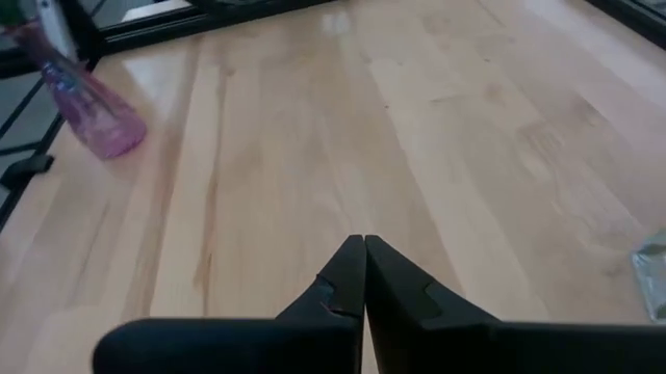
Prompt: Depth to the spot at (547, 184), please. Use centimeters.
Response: 28.2 centimeters

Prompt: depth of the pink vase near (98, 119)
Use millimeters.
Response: 360 millimeters

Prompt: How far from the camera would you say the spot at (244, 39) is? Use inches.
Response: 20.5 inches

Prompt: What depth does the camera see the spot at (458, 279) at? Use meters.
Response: 0.247 meters

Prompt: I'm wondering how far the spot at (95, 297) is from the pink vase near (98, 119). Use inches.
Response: 7.5 inches

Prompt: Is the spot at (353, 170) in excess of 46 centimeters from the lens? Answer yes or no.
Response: No

